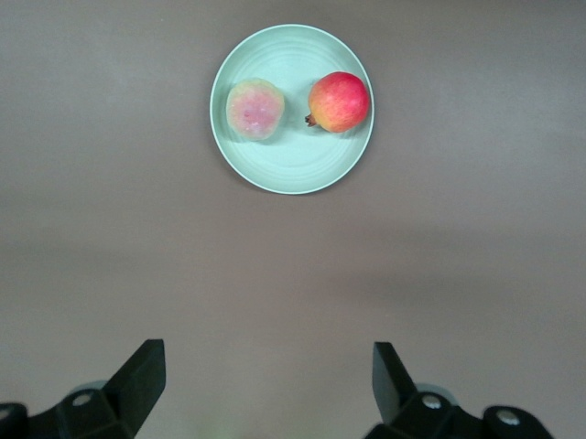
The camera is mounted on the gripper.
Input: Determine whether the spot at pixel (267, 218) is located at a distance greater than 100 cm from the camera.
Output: No
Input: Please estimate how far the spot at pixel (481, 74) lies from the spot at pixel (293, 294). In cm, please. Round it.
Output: 43 cm
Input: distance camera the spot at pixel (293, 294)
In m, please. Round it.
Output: 0.57 m
